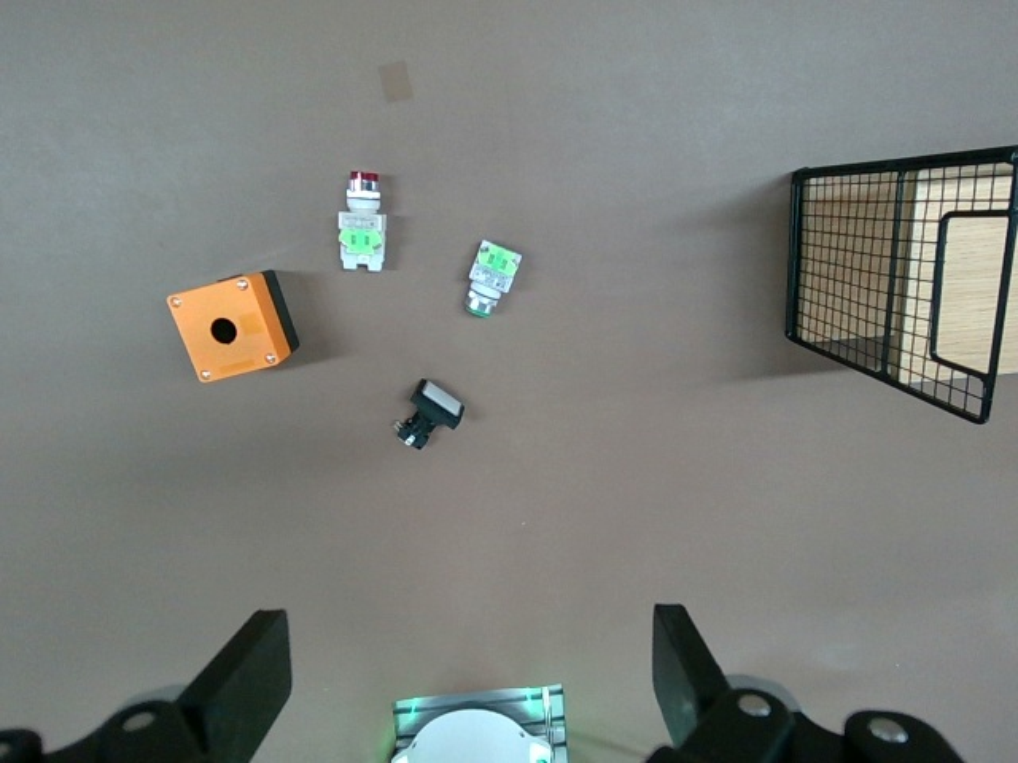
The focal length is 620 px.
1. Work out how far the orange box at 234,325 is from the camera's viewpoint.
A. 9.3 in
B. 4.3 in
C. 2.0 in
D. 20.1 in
D
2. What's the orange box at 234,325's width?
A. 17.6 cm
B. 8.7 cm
B
